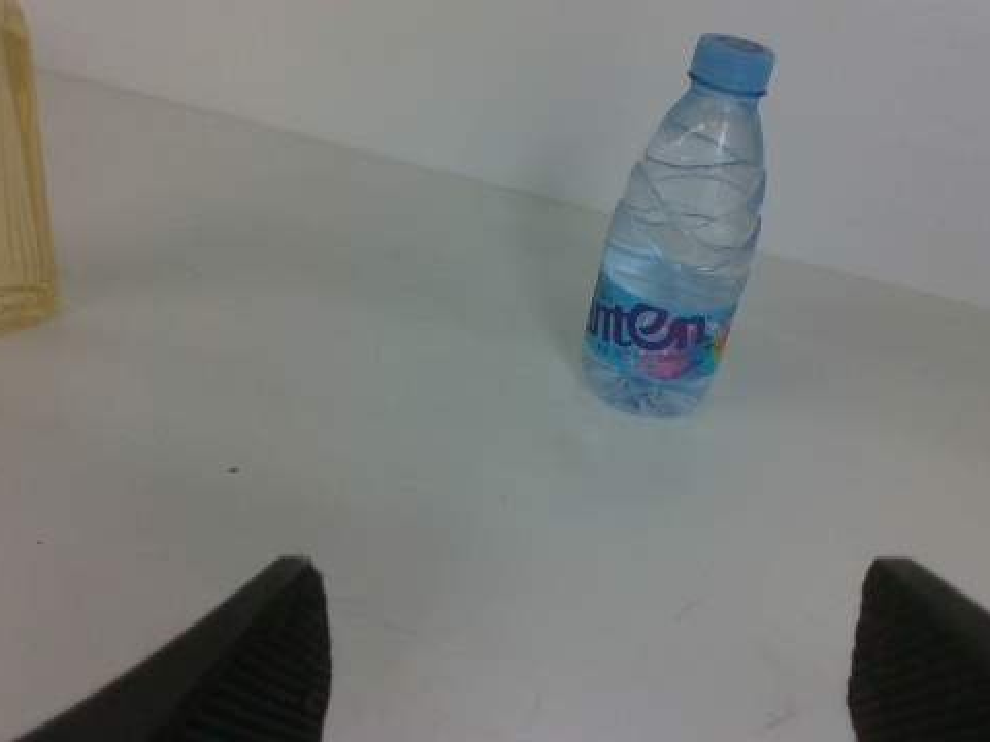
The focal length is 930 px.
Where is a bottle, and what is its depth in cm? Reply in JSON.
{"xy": [683, 229], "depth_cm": 38.0}
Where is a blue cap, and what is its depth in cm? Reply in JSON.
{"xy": [729, 62], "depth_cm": 35.5}
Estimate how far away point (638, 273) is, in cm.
39.5
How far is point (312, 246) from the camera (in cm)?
51.4
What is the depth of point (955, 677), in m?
0.09
